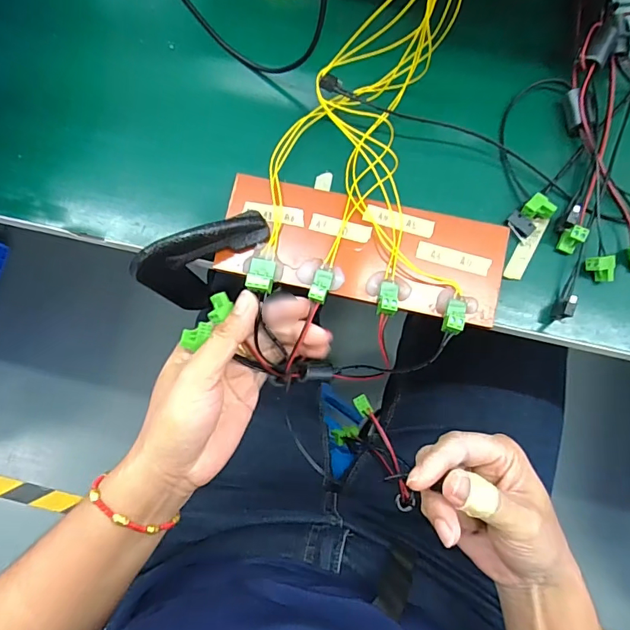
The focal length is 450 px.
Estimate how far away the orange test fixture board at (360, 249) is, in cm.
31.1
